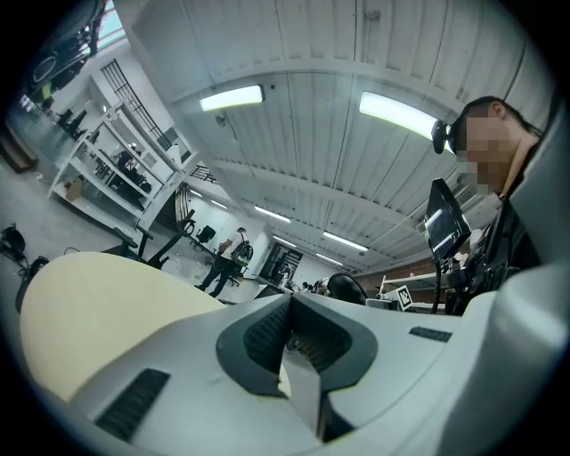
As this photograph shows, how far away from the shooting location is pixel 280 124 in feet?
5.527

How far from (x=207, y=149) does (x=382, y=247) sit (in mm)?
5527

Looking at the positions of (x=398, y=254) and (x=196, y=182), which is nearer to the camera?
(x=398, y=254)

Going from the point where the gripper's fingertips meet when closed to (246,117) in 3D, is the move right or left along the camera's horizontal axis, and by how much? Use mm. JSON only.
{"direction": "left", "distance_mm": 672}

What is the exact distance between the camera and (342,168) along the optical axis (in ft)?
6.301

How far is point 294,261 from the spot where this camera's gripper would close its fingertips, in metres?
5.398

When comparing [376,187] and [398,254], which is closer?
[376,187]

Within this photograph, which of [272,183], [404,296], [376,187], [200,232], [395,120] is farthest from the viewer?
[200,232]

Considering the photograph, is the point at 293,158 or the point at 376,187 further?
the point at 293,158

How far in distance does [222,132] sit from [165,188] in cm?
180.1

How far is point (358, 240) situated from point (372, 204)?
1807 mm

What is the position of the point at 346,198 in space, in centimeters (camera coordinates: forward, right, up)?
(231.7, 106.2, 52.1)

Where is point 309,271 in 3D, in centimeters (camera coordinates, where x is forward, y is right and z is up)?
(527.4, 88.4, -180.8)

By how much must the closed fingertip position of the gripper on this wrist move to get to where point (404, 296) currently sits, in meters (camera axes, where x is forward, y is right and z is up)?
(0.169, 0.317, -0.140)

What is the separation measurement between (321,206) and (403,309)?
2.984 m

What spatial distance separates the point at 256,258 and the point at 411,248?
493.6cm

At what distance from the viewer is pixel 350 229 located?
3.366 metres

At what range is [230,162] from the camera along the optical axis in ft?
10.273

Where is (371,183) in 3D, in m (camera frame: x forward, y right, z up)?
(1.856, 1.314, 0.684)

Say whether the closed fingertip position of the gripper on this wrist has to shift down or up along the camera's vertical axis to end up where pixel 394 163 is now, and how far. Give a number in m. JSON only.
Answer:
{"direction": "up", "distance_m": 0.875}

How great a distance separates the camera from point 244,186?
4032 millimetres

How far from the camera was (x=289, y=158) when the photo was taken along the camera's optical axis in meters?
2.250

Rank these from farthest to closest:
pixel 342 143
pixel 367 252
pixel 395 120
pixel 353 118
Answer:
1. pixel 367 252
2. pixel 342 143
3. pixel 353 118
4. pixel 395 120

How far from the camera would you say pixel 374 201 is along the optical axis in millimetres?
2158

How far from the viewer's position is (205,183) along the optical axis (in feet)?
17.266

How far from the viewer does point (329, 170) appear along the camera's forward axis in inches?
81.69

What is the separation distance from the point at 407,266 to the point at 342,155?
336.4 cm
